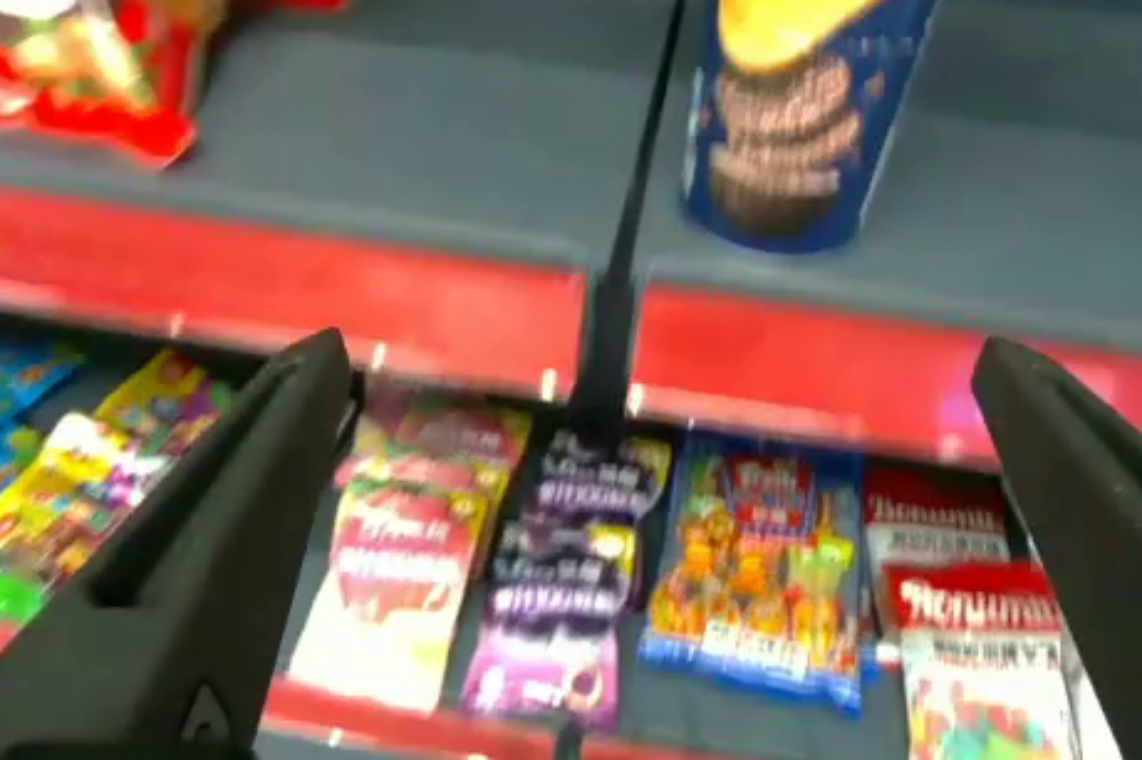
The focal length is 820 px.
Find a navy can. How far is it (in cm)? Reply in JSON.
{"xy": [818, 1], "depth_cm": 21.1}
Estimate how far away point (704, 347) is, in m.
0.264
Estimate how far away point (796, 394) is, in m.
0.266
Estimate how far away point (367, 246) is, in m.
0.268
